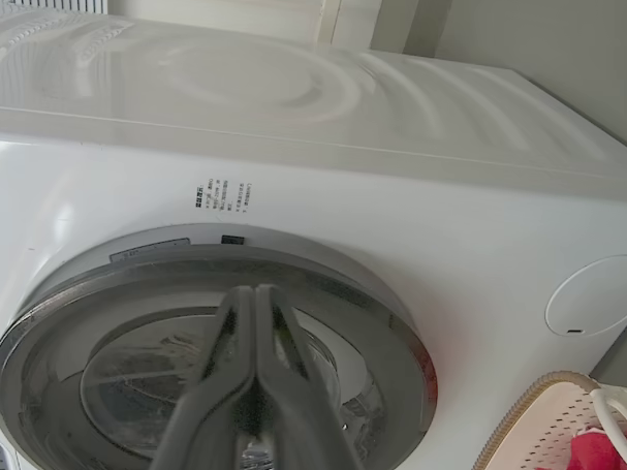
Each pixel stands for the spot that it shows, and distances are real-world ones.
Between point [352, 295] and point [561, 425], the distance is 0.276 m.
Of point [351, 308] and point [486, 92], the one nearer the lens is point [351, 308].
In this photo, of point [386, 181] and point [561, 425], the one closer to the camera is point [386, 181].
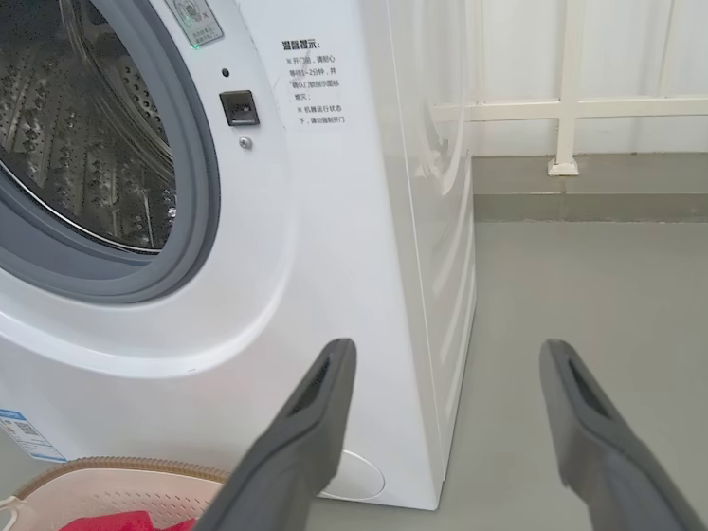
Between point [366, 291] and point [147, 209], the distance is 0.464 m.
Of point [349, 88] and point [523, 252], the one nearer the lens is point [349, 88].
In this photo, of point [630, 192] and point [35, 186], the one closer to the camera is point [35, 186].
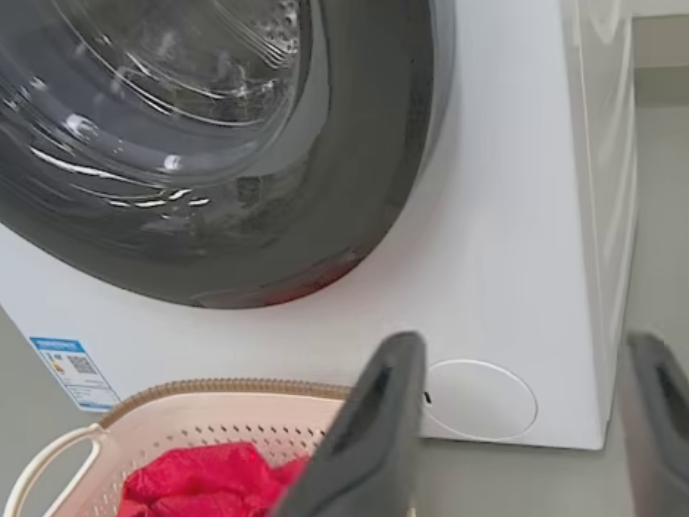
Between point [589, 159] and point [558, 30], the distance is 0.108 m.
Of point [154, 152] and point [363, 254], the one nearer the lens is point [363, 254].
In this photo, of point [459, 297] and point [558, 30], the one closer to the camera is point [558, 30].
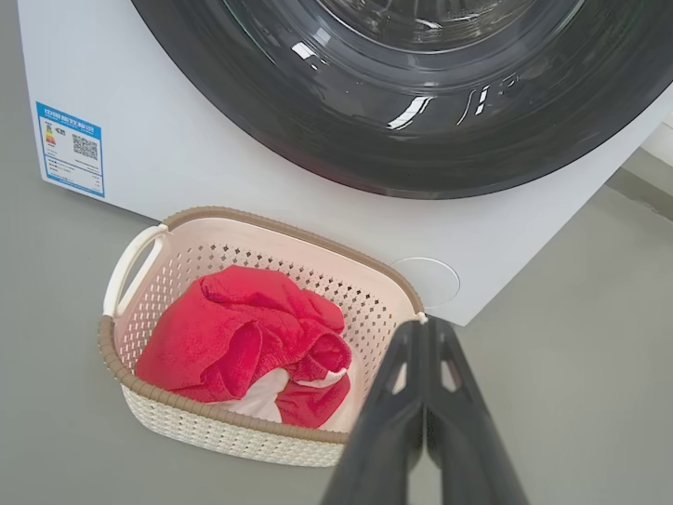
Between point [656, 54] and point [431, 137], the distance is 0.196 m.
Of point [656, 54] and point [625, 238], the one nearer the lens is point [656, 54].
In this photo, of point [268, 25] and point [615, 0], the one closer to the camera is point [615, 0].
